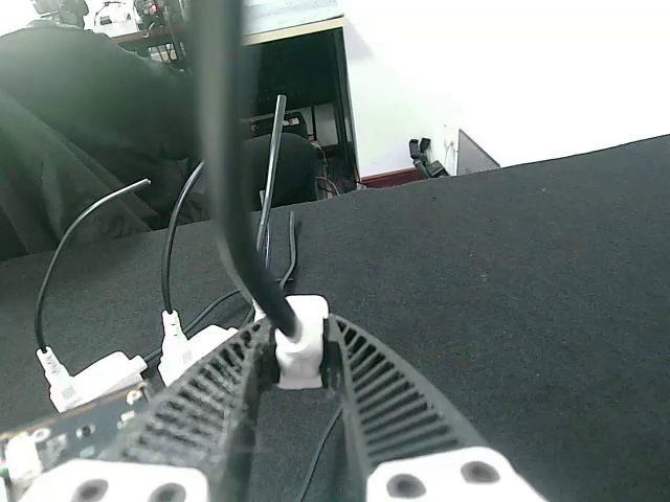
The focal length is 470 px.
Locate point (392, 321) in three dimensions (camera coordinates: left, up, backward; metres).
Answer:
(-0.042, -0.051, -0.314)

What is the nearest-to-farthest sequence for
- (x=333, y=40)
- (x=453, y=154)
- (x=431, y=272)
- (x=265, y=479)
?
(x=265, y=479)
(x=431, y=272)
(x=453, y=154)
(x=333, y=40)

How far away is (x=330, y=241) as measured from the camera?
39.8 centimetres

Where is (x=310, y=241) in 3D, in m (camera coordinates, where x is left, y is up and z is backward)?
(0.016, 0.002, -0.404)

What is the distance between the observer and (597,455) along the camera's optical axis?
0.737 feet

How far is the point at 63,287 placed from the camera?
41.0 centimetres

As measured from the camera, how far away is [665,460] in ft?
0.712

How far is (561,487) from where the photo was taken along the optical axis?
0.216 meters

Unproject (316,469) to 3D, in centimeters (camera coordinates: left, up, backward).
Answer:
(0.6, -11.5, -24.4)

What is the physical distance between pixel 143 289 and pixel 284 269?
0.115 metres

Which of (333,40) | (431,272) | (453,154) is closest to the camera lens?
(431,272)

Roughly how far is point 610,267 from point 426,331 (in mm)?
137

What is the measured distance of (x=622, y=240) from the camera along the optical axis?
34.5cm

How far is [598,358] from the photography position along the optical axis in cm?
26.7

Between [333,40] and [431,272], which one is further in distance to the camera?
[333,40]

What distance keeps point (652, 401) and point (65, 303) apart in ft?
1.343

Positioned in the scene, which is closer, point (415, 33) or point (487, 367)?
point (487, 367)

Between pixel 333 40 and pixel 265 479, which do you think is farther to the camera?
pixel 333 40

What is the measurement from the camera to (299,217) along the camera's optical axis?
44.0cm

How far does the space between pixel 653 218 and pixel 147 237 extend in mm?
424

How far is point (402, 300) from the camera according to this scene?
32.7 cm

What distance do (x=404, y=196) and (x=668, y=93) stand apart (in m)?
0.369

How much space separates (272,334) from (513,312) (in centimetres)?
22.5
